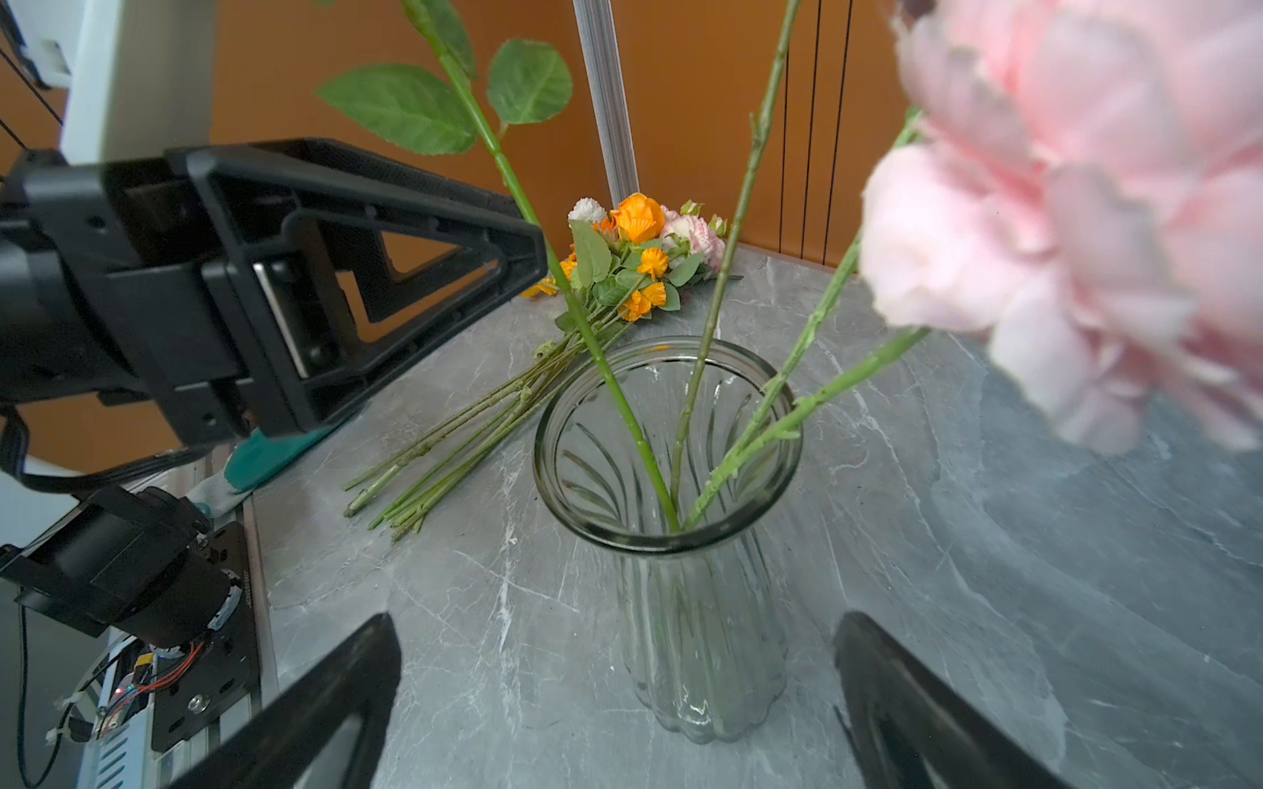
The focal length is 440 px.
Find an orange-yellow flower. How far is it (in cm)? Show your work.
Position in the image: (638, 215)
Endpoints: (626, 198), (655, 237)
Apparent size = √((655 − 626)² + (237 − 198)²) = 49 px
Actual size ≈ 6.0 cm
Depth = focal length × actual size ÷ apparent size = 440 × 6.0 ÷ 49 = 53.9 cm
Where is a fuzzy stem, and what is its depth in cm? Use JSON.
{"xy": [699, 368], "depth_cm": 19.6}
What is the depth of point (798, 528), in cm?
35.5
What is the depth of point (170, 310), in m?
0.103
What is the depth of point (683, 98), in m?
0.689
